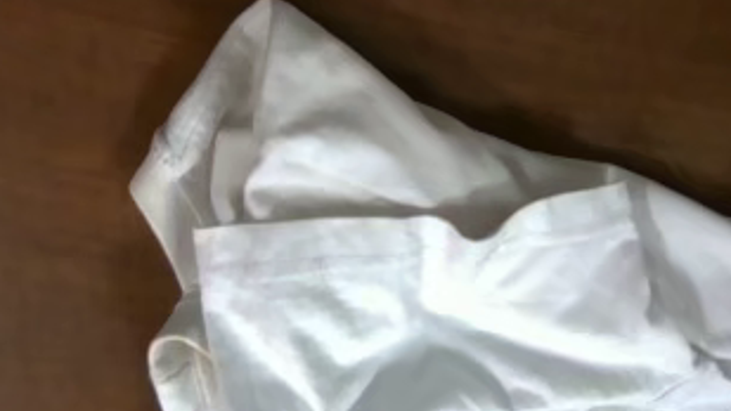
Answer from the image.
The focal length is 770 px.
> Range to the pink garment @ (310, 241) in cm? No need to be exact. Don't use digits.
Can't see any pink garment.
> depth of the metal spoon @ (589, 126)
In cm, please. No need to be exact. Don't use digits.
No metal spoon visible.
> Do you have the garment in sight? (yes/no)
Yes.
